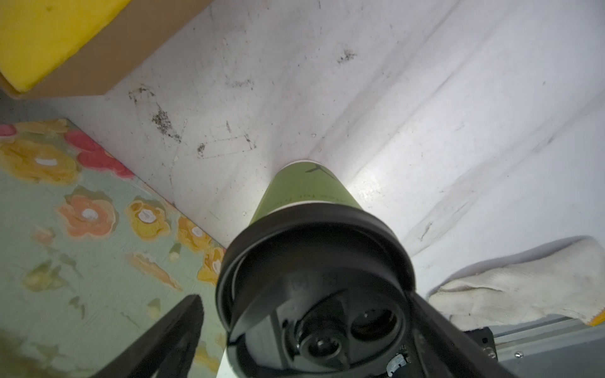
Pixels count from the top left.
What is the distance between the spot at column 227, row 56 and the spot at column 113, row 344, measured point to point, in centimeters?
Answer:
Around 18.4 centimeters.
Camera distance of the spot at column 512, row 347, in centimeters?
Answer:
Around 26.4 centimeters.
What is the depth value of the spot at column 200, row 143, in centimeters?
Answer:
Around 18.4 centimeters.
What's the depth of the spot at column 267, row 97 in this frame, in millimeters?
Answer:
Around 168 millimeters.
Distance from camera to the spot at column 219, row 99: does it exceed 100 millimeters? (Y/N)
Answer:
Y.
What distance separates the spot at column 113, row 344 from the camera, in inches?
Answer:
Around 4.6 inches.
